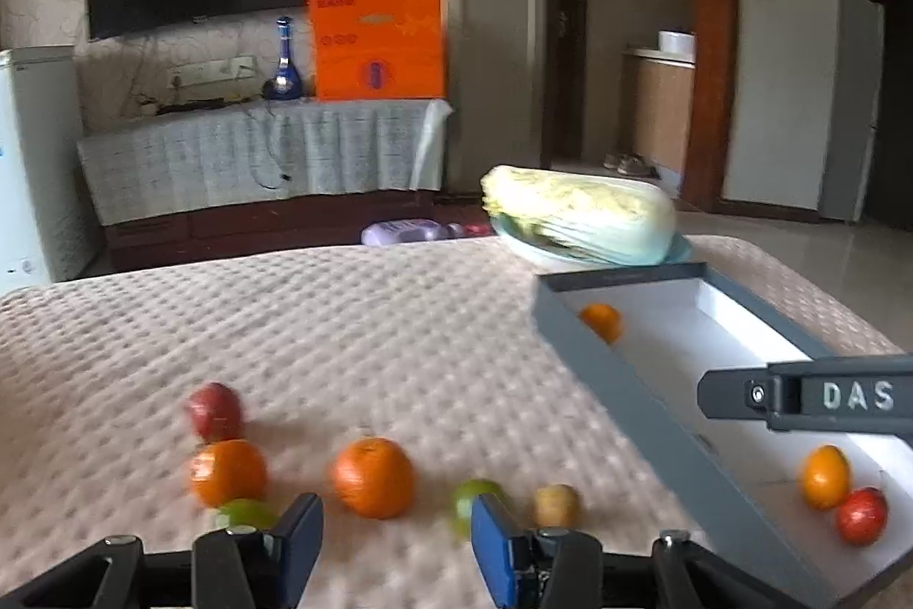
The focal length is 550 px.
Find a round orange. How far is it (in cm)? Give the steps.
Position in the image: (372, 477)
Opposite edges: (331, 473), (415, 482)
Size in the image = sqrt((415 - 331)^2 + (482 - 473)^2) = 84 px
Actual size: about 4.0 cm
Depth = focal length * actual size / size in the image = 550 * 4.0 / 84 = 26.2 cm
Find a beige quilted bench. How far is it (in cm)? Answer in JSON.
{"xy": [253, 358], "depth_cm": 38.1}
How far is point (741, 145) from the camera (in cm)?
217.2
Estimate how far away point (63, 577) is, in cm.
7.8
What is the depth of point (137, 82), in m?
1.752
